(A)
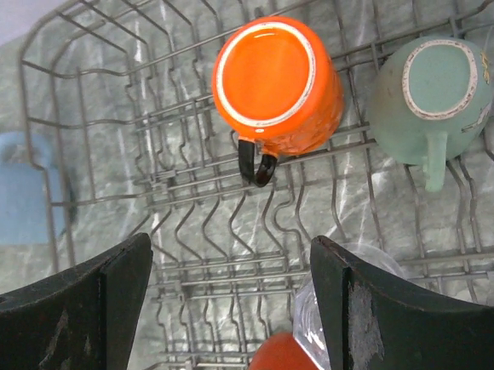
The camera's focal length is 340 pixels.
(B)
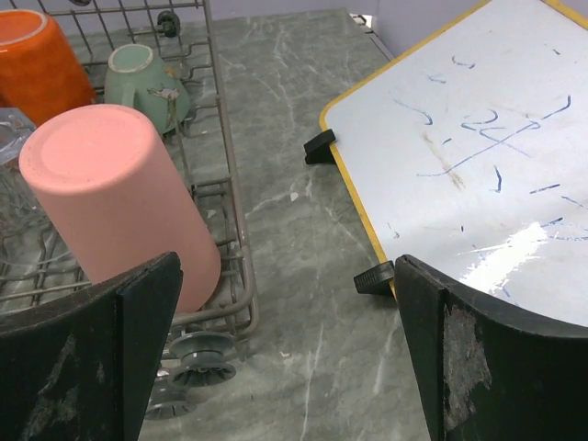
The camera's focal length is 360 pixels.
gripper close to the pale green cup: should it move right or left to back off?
Right.
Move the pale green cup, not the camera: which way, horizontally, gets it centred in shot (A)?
Left.
